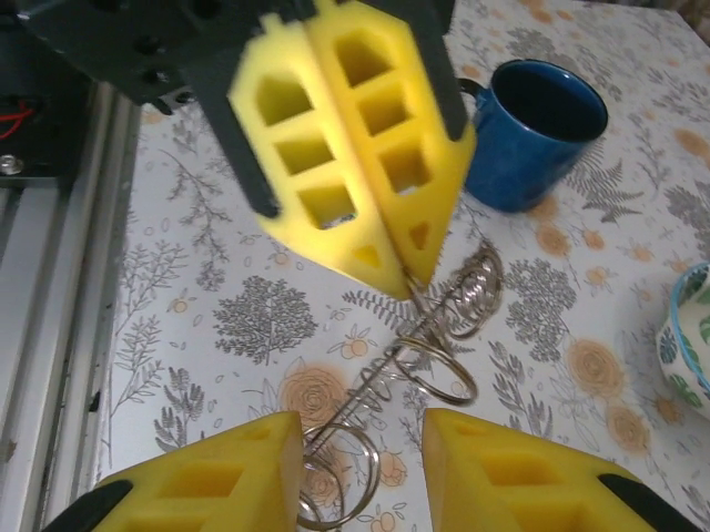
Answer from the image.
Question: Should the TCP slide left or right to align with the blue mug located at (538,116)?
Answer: right

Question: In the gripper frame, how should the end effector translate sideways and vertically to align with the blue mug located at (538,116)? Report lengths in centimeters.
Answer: 14.9cm to the right, 3.3cm up

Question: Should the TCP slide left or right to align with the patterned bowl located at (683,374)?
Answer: right

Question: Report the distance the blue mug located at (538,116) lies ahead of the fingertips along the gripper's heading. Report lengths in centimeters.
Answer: 30.1cm

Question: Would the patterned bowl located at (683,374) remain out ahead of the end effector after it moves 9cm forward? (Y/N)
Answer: Y

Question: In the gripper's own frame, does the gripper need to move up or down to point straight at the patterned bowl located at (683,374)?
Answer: down

